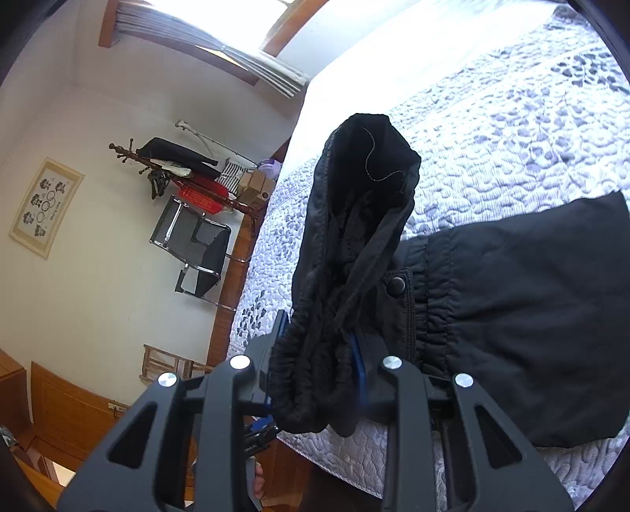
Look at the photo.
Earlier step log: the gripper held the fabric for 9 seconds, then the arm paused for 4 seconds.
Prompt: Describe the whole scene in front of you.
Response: You are in a bedroom, seen at a tilt, with your gripper at a piece of black clothing on a bed covered by a pale, patterned quilt. Beyond the bed there is a black chair with a metal frame, a rack holding clothes and other items, and a framed picture on a white wall. A bright window with a striped curtain is at the top of the view.

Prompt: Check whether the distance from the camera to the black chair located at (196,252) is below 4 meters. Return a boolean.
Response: True

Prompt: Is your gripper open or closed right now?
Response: Your gripper is partly open, with black fabric between its fingers.

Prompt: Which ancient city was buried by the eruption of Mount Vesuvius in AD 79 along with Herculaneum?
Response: Pompeii

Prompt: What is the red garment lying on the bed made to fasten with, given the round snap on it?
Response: The garment is black, not red; it has a snap.

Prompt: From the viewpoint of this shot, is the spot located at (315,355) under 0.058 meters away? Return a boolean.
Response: False

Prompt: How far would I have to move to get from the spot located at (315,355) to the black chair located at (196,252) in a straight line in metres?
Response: Approx. 2.07 meters.

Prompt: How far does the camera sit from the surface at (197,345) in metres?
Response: Approx. 2.00 meters.

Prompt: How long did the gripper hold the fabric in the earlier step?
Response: The gripper held the fabric for 9 seconds.

